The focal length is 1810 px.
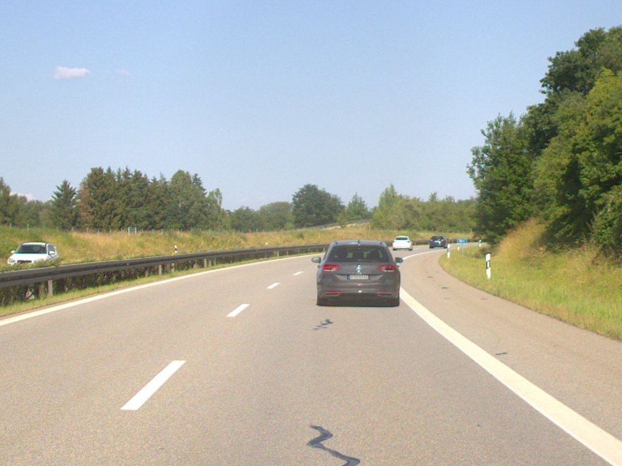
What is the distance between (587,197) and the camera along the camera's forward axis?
232 ft

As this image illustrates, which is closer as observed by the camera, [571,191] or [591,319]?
[591,319]

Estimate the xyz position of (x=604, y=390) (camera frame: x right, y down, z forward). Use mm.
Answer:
(2933, 1564, 18114)

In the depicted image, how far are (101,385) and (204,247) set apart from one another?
189 ft

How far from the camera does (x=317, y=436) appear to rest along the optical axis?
1383 cm

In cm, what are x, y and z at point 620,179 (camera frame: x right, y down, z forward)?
(1076, -186, 6317)

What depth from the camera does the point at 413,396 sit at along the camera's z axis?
17.2 m

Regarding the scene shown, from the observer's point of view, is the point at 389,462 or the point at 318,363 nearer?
the point at 389,462

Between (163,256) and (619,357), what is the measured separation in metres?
39.2

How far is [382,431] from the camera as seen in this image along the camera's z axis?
1410 cm

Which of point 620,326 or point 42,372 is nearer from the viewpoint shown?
point 42,372

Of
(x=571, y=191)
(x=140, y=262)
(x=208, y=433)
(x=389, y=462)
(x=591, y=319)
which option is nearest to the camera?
(x=389, y=462)

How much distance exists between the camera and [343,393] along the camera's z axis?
17.5m

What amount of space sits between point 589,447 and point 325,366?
7.82 meters

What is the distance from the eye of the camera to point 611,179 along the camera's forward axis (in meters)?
63.1

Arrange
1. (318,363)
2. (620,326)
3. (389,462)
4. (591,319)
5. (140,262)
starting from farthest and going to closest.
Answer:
(140,262) → (591,319) → (620,326) → (318,363) → (389,462)

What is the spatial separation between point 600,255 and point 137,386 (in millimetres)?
44638

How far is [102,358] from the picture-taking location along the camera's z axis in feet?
71.4

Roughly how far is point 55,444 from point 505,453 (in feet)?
10.6

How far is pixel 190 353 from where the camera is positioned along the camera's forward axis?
22981 millimetres

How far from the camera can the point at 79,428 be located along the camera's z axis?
46.1 feet

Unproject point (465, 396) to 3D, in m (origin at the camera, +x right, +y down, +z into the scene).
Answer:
(1.47, 1.55, 17.27)

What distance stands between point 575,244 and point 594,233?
45.1 inches
